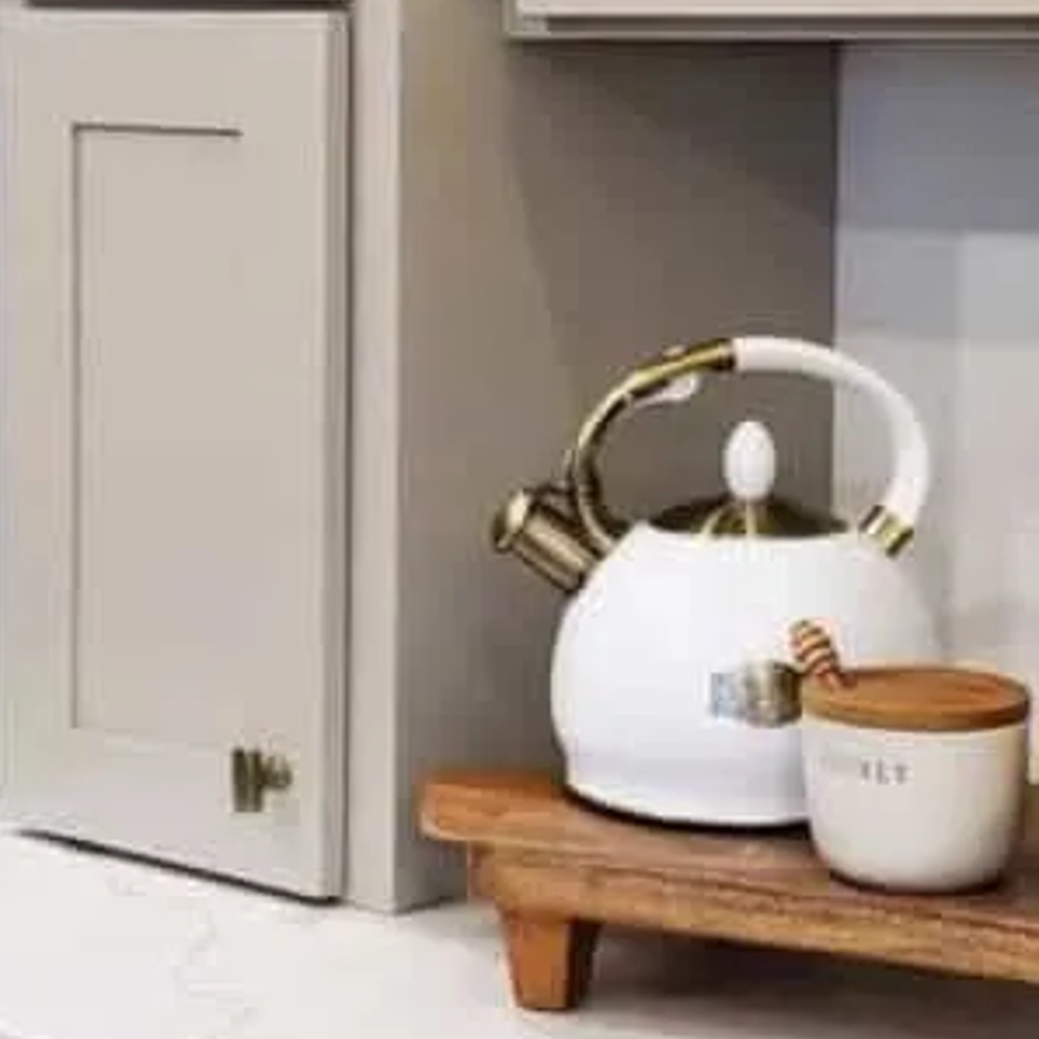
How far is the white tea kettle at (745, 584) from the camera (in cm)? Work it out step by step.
Endpoints: (732, 336), (732, 835)
Physical size ≈ 25.5 cm
Size in pixels = 835 − 336 = 499 px
Focal length ≈ 3130 px
Distance = focal length × physical size / size in pixels = 3130 × 25.5 / 499 = 159.9 cm
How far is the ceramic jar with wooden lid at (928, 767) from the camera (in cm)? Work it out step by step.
Endpoints: (914, 664), (914, 897)
Physical size ≈ 11.0 cm
Size in pixels = 897 − 664 = 233 px
Distance = focal length × physical size / size in pixels = 3130 × 11.0 / 233 = 147.8 cm
